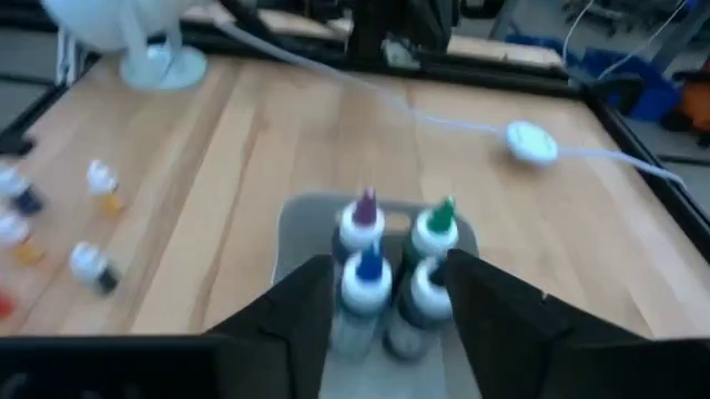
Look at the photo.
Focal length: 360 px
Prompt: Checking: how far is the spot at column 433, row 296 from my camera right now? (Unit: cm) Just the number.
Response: 19.4

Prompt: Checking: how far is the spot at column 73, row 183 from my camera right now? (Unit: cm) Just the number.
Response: 33.5

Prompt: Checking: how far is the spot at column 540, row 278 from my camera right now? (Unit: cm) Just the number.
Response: 33.4

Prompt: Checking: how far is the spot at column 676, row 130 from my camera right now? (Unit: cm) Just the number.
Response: 212.9

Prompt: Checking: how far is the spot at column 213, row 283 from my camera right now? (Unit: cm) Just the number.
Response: 28.9

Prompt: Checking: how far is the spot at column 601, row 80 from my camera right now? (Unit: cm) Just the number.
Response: 55.7

